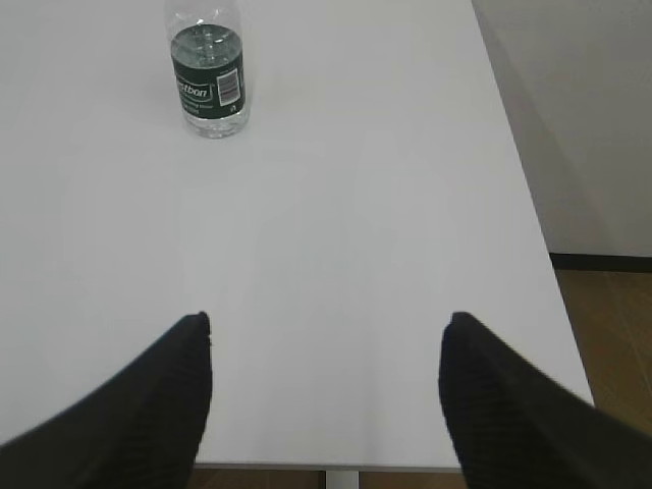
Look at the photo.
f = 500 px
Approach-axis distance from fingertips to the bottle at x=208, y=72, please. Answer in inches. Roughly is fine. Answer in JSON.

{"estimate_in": 13}

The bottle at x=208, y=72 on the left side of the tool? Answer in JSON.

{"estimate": true}

